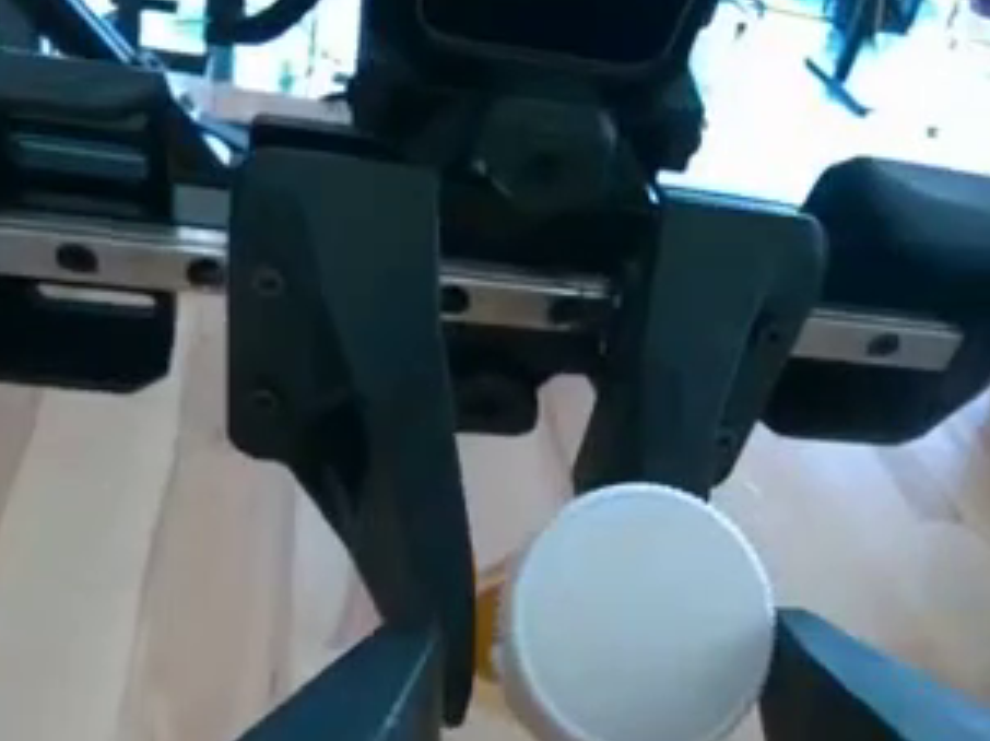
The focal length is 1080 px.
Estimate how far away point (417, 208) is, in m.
0.152
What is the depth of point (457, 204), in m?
0.176
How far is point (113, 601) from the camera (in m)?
0.302
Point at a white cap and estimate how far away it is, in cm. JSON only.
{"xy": [627, 614], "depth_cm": 9.9}
